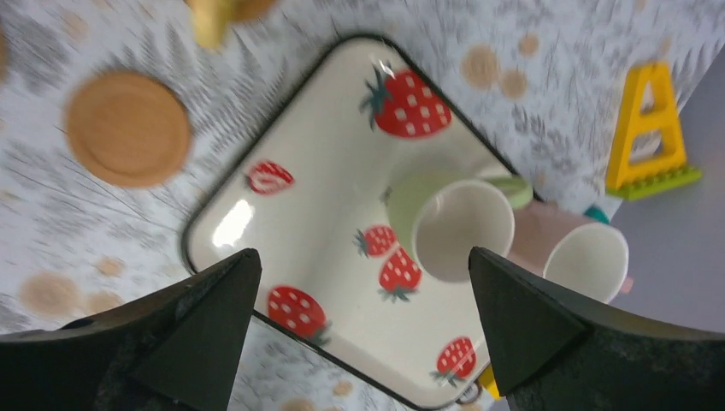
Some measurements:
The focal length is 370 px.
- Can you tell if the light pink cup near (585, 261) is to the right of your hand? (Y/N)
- Y.
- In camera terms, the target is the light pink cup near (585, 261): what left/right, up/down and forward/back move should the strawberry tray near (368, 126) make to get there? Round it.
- Right: 19 cm; down: 12 cm; back: 1 cm.
